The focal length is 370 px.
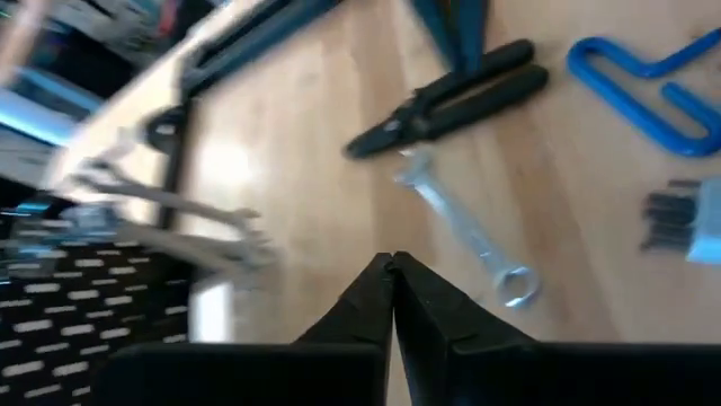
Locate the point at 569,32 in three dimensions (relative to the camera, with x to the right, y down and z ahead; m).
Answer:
(0.143, -0.120, 0.250)

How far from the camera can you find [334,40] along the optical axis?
39.7 cm

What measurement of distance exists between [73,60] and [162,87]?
2512 mm

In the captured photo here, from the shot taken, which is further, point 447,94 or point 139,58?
point 139,58

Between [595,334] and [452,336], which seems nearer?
[452,336]

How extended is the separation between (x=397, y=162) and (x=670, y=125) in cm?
17.0

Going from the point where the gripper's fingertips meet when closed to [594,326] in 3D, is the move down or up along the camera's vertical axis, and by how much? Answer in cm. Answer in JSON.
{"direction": "down", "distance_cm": 4.3}

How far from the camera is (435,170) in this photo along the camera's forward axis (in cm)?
27.0

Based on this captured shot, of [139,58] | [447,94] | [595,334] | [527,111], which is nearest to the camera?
[595,334]

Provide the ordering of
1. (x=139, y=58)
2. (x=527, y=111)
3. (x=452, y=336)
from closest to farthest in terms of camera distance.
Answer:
(x=452, y=336)
(x=527, y=111)
(x=139, y=58)

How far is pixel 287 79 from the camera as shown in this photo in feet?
1.38

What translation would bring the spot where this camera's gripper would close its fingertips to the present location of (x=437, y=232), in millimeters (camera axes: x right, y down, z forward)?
(41, 0, 142)

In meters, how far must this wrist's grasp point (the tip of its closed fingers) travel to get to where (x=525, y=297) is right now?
0.13

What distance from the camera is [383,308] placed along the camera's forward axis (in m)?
0.07

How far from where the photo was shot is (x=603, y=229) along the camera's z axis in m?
0.20

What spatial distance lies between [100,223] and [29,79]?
2616mm

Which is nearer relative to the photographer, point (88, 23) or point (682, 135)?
point (682, 135)

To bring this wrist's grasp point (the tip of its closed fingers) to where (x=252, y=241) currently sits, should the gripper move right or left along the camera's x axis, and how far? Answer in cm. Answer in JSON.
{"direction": "left", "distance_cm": 10.2}

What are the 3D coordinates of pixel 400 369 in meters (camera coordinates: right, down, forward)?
(0.024, 0.105, 0.233)

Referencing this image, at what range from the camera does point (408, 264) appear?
0.10 meters

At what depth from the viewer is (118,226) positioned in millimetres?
207

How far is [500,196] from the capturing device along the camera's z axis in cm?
23.6

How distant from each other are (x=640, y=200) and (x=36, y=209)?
371 mm

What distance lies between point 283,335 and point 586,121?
0.870 ft

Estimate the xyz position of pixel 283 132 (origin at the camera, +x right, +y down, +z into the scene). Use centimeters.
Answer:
(-8.4, -7.8, 38.8)

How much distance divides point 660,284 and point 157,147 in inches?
21.88

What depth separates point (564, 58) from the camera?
0.24 meters
